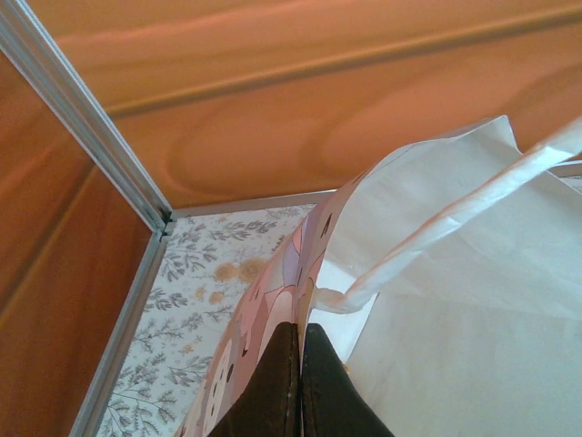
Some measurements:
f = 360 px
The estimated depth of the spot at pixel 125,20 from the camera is 15.6 inches.
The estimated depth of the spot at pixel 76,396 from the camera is 17.4 inches.
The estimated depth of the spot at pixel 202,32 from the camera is 15.9 inches.
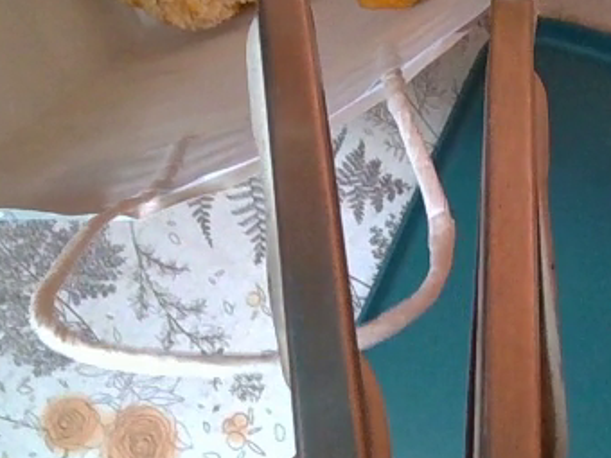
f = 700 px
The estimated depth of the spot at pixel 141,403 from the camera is 14.6 inches.
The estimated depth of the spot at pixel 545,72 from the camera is 14.2 inches.
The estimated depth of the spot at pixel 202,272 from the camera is 15.1 inches.
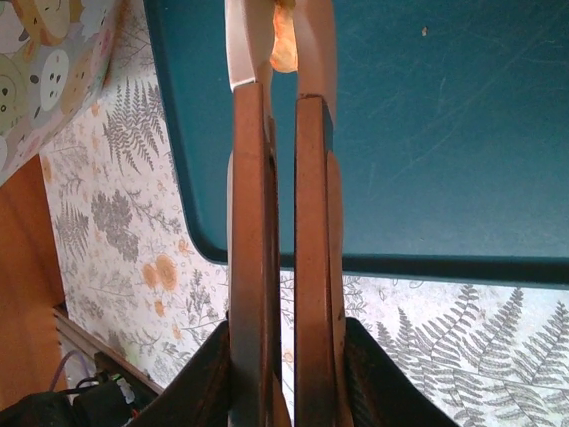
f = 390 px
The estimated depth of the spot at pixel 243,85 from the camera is 3.7 inches.
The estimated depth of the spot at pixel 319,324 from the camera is 3.0 inches.
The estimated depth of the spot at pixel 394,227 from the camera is 8.5 inches.
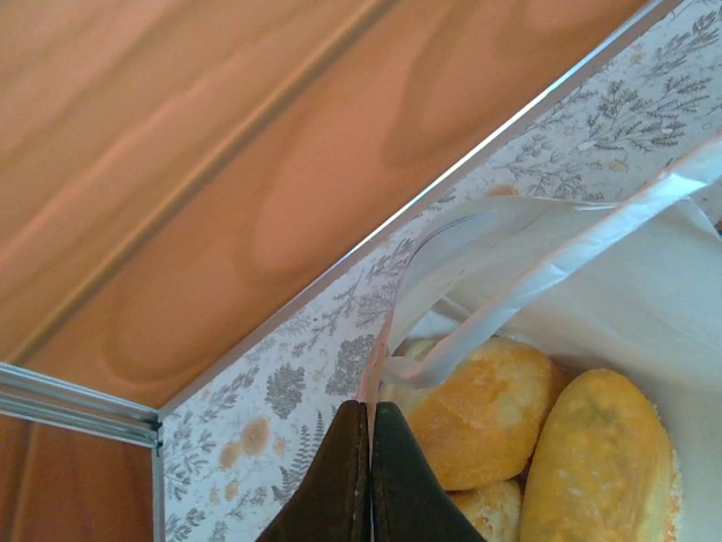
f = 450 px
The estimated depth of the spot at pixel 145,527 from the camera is 22.0 inches.
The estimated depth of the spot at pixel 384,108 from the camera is 18.4 inches.
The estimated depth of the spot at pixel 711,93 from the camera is 14.8 inches.
